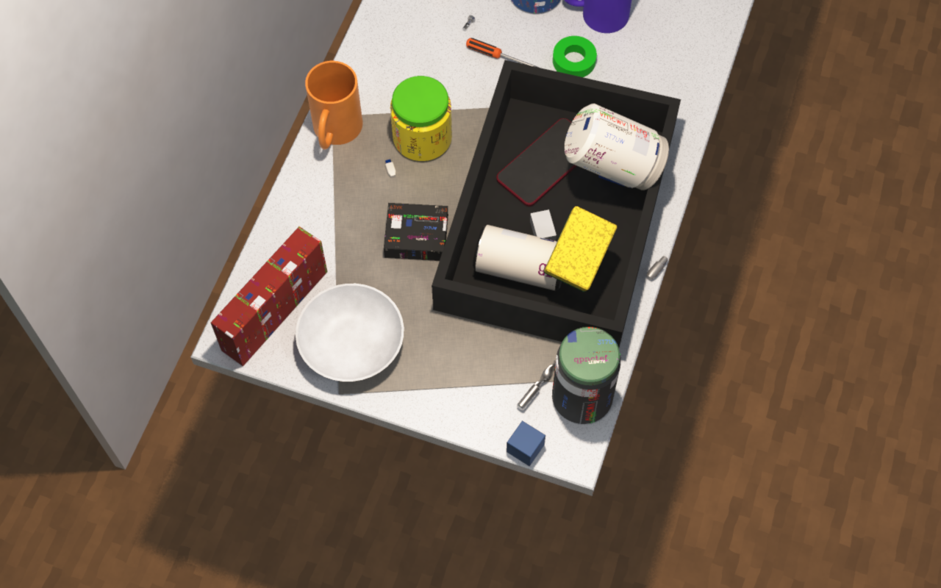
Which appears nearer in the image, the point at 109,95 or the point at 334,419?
the point at 109,95

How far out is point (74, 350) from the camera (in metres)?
2.191

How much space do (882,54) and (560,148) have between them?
1.193 metres

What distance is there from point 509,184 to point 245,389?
0.828 metres

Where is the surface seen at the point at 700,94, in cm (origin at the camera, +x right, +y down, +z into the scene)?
(34.4, -29.8, 212.3)

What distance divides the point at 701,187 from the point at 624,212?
83.7cm

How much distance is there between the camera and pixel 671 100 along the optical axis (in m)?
2.026

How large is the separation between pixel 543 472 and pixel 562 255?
287mm

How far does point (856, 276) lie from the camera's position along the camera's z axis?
2732 millimetres

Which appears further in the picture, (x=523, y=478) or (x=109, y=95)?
(x=523, y=478)

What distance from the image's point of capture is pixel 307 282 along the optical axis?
6.402 ft

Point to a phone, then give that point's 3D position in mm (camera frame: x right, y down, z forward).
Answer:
(538, 166), at (98, -184, 2052)

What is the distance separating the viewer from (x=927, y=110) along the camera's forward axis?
2902mm

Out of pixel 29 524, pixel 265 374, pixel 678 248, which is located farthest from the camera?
pixel 678 248

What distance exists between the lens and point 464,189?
6.431 feet

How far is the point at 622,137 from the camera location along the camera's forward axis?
191.1 centimetres

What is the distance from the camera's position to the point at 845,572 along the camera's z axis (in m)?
2.472

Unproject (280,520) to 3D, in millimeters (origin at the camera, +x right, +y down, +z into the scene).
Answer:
(-336, 401, 2518)
